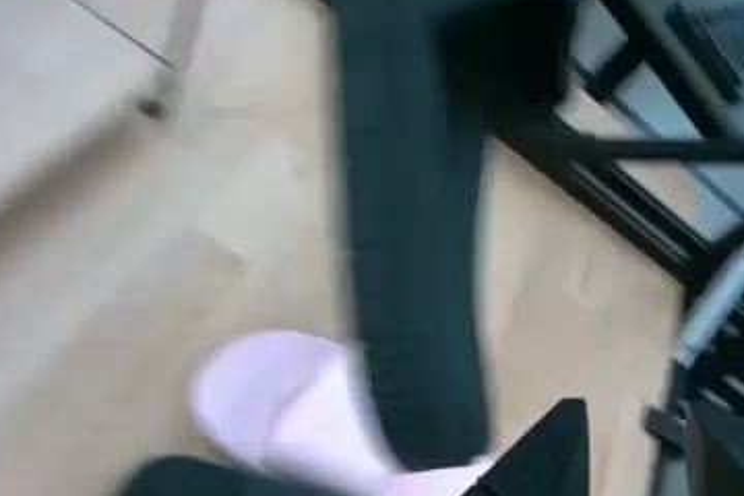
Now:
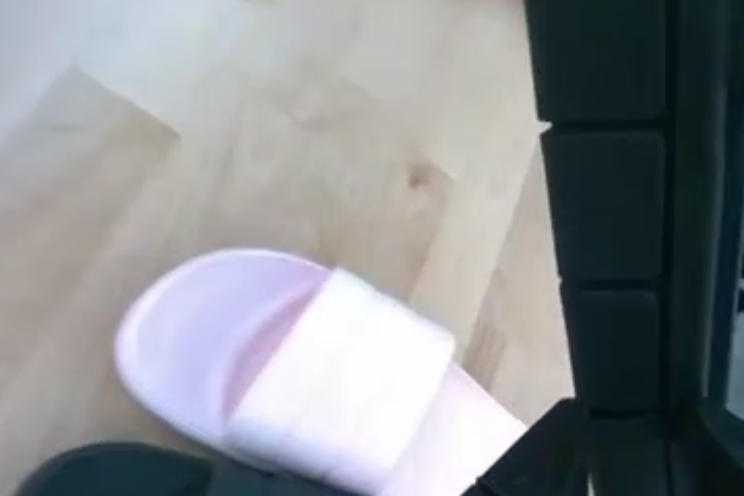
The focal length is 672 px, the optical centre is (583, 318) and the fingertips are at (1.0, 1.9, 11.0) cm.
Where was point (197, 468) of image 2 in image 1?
[235, 480]
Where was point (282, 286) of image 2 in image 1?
[312, 356]
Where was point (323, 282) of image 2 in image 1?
[341, 352]
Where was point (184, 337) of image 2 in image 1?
[239, 387]
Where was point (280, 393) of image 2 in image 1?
[308, 428]
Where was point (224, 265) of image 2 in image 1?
[270, 341]
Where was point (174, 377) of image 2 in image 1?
[231, 413]
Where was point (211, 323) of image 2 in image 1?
[259, 379]
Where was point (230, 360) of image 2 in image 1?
[273, 403]
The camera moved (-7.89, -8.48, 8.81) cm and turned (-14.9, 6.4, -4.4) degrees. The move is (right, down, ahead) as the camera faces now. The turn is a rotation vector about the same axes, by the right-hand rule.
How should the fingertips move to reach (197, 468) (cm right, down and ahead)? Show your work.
In image 1: (235, 480)
Lens distortion: small
Without the rotation = (235, 480) rotated by (14.9, -6.4, 4.4) degrees = (138, 276)
Parallax in y = 276 - 468 = -192 px
Pixels from centre = 276 - 318 = -42 px
Depth = (focal length * move down - pixels from centre * move ahead) / parallax = (672 * (-8.48) - (-42) * 8.81) / (-192) = (-5698.56 - (-370.02)) / (-192) = -5328.54 / (-192) = 27.8 cm
Right of the camera ≈ -16.2 cm
Down from the camera ≈ 6.2 cm
Offset = (right, down, depth) - fingertips = (-16.2, 6.2, 27.8) - (1.0, 1.9, 11.0) = (-17.2, 4.3, 16.8) cm
Between the fingers? no
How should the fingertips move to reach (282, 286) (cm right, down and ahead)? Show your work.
In image 1: (312, 356)
Lens distortion: small
Without the rotation = (312, 356) rotated by (14.9, -6.4, 4.4) degrees = (217, 151)
Parallax in y = 151 - 286 = -135 px
Pixels from centre = 151 - 318 = -167 px
Depth = (focal length * move down - pixels from centre * move ahead) / parallax = (672 * (-8.48) - (-167) * 8.81) / (-135) = (-5698.56 - (-1471.27)) / (-135) = -4227.29 / (-135) = 31.3 cm
Right of the camera ≈ -14.2 cm
Down from the camera ≈ -1.5 cm
Offset = (right, down, depth) - fingertips = (-14.2, -1.5, 31.3) - (1.0, 1.9, 11.0) = (-15.2, -3.4, 20.3) cm
Between the fingers? no
